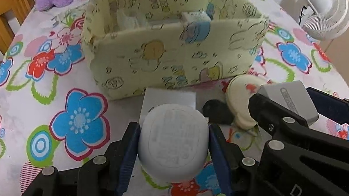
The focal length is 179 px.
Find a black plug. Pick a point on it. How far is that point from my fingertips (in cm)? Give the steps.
Where the fingertips would meet: at (172, 127), depth ≈ 13.1 cm
Black plug: at (218, 112), depth ≈ 20.4 cm
Ahead = object depth - fingertip depth = 20.4 - 13.1 = 7.3 cm
Right of the fingertips ≈ 5.5 cm
Down from the fingertips ≈ 0.4 cm
Straight-line distance = sqrt(ahead^2 + right^2 + down^2) = sqrt(7.3^2 + 5.5^2 + 0.4^2) = 9.1 cm
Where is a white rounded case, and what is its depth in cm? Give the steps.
Location: (173, 141)
Edges: (139, 140), (208, 146)
Size in pixels = sqrt((208 - 139)^2 + (146 - 140)^2) = 69 px
True size ≈ 4.3 cm
Depth = focal length * true size / size in pixels = 179 * 4.3 / 69 = 11.2 cm
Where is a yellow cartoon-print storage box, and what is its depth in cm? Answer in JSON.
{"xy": [176, 51], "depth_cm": 16.5}
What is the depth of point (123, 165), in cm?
7.5
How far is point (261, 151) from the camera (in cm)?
17.9
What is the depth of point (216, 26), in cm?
15.5
